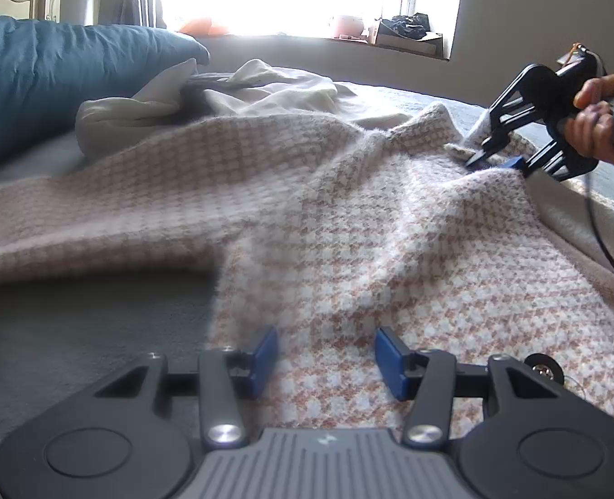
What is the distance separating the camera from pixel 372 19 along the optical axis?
1.89m

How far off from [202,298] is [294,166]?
0.494 ft

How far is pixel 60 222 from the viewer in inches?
8.81

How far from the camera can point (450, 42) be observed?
146.3 centimetres

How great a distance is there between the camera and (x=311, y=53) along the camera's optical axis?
153.2 cm

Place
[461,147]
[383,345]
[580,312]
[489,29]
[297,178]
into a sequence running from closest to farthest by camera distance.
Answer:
[383,345]
[580,312]
[297,178]
[461,147]
[489,29]

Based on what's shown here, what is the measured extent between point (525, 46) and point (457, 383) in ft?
6.93

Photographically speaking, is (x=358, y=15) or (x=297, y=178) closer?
(x=297, y=178)

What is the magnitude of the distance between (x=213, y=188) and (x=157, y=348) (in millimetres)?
147

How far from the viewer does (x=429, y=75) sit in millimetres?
1556

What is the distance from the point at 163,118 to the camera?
0.36 meters

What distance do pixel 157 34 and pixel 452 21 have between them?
1551mm

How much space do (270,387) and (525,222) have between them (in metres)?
0.25

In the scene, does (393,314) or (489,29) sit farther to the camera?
(489,29)

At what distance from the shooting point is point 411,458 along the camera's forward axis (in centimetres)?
5.9

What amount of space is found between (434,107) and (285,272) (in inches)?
13.81

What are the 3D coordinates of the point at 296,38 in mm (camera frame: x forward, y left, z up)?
(1490, 67, 1076)

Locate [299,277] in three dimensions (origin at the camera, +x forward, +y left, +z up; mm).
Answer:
(198, 5, -16)

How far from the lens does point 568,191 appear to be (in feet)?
0.97

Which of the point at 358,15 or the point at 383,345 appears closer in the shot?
the point at 383,345

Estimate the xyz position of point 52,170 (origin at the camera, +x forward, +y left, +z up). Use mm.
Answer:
(314, 307, 95)

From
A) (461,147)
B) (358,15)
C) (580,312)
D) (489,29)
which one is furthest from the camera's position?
(358,15)

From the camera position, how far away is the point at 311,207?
24.9 centimetres
